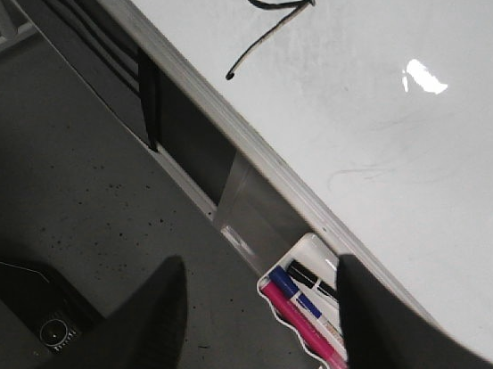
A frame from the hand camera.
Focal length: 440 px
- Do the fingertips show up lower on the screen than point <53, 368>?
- Nope
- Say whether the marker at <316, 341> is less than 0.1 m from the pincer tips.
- Nope
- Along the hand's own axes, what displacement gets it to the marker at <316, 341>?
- Right by 0.053 m; down by 0.239 m; forward by 0.242 m
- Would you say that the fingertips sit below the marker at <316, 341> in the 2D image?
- Nope
